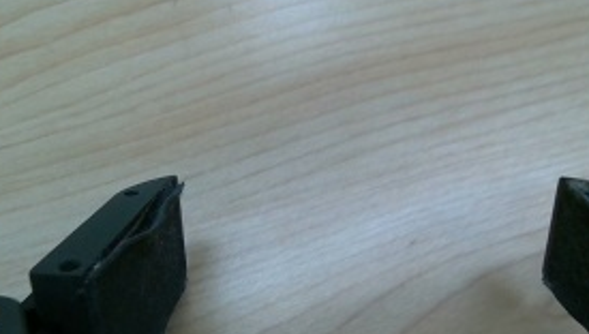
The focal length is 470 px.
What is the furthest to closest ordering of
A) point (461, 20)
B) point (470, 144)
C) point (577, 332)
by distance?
point (461, 20), point (470, 144), point (577, 332)

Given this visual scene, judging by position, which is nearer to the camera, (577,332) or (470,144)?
(577,332)

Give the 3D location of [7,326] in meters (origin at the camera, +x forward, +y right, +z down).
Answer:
(0.063, -0.039, 0.022)

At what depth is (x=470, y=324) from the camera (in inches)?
5.12

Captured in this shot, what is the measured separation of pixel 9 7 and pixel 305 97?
4.31 inches

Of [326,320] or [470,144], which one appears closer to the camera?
[326,320]

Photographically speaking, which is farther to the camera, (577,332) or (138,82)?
(138,82)

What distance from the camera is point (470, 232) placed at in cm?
14.0

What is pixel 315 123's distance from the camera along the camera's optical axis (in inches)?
6.07

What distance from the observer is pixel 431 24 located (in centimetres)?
17.1

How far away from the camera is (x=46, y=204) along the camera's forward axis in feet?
0.468

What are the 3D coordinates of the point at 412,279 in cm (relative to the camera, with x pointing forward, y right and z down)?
(13.5, 3.5, 3.4)

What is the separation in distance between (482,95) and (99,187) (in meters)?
0.129

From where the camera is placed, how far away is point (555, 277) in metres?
0.098

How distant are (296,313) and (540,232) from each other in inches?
3.16

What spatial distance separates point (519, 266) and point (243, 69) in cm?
11.0

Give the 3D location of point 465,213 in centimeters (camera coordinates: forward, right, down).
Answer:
(14.3, 5.4, 1.4)

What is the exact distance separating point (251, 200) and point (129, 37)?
7.4 cm

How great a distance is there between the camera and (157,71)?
0.161 meters

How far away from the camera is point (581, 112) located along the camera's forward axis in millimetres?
156

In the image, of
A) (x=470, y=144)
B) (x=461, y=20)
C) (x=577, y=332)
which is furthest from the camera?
(x=461, y=20)

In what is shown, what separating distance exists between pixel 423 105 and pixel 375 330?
76mm

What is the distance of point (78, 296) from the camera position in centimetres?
6.7
